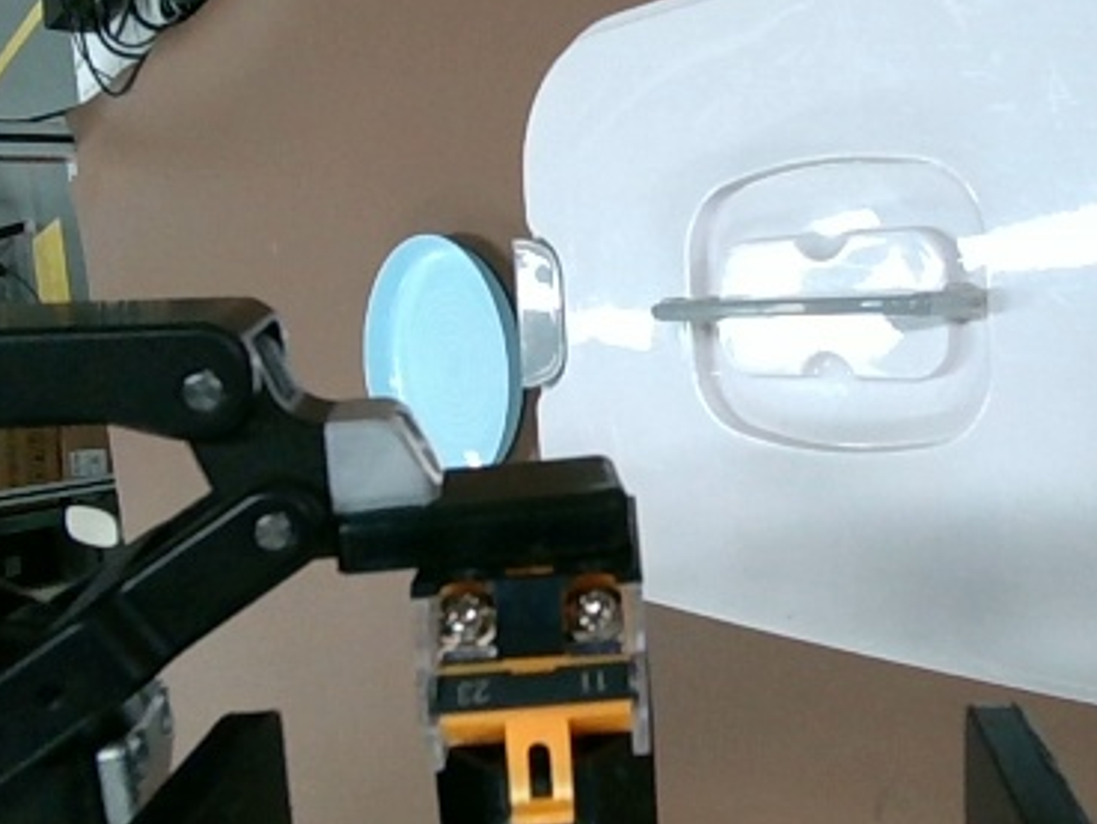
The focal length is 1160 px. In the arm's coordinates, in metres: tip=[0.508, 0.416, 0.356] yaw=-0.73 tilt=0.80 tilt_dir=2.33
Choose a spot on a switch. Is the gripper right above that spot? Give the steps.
Switch: at (533, 736)
Going straight down, the gripper lands at: (626, 730)
Offset right in the picture ≈ 0.013 m (as if seen from straight overhead; perspective puts the point's pixel left of the landing spot)
Offset up in the picture ≈ 0.012 m
Picture right, in the arm's axes = (cos(yaw), sin(yaw)) = (cos(-0.73), sin(-0.73)) = (0.745, -0.667)
Picture up, in the arm's axes = (-sin(yaw), cos(yaw)) = (0.667, 0.745)
Move = offset right × picture right + offset up × picture up = 0.013 × (0.745, -0.667) + 0.012 × (0.667, 0.745) = (0.018, 0.000) m
New position = tip + move = (0.508, 0.416) + (0.018, 0.000) = (0.526, 0.416) m
Length of the move = √(0.018² + 0.000²) = 0.018 m
Lined up (within 0.02 m)? 0.018 < 0.02, so yes
